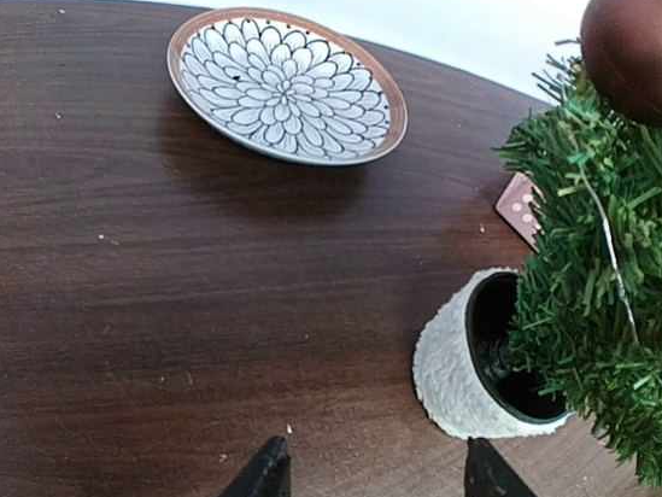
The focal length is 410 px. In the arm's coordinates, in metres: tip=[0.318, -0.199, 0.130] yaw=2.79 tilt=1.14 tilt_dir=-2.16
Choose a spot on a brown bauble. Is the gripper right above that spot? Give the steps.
Brown bauble: pixel (657, 41)
Going straight down, the gripper lands at: (271, 481)
Offset right in the image ≈ 0.025 m
Offset up in the image ≈ 0.071 m
Image right, in the arm's axes = (cos(yaw), sin(yaw)) = (cos(2.79), sin(2.79)) = (-0.939, 0.344)
Image up, in the arm's axes = (-sin(yaw), cos(yaw)) = (-0.344, -0.939)
Move = offset right × image right + offset up × image up = 0.025 × (-0.939, 0.344) + 0.071 × (-0.344, -0.939) = (-0.048, -0.058) m
New position = tip + move = (0.318, -0.199) + (-0.048, -0.058) = (0.270, -0.257) m
Length of the move = √((-0.048)² + (-0.058)²) = 0.075 m
Lined up (within 0.02 m)? 0.075 ≥ 0.02, so no
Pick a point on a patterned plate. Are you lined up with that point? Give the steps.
Patterned plate: pixel (276, 81)
Going straight down, the gripper lands at: (271, 481)
Offset right in the image ≈ -0.053 m
Offset up in the image ≈ 0.297 m
Image right, in the arm's axes = (cos(yaw), sin(yaw)) = (cos(2.79), sin(2.79)) = (-0.939, 0.344)
Image up, in the arm's axes = (-sin(yaw), cos(yaw)) = (-0.344, -0.939)
Move = offset right × image right + offset up × image up = -0.053 × (-0.939, 0.344) + 0.297 × (-0.344, -0.939) = (-0.052, -0.297) m
New position = tip + move = (0.318, -0.199) + (-0.052, -0.297) = (0.266, -0.496) m
Length of the move = √((-0.052)² + (-0.297)²) = 0.302 m
Lined up (within 0.02 m)? 0.302 ≥ 0.02, so no
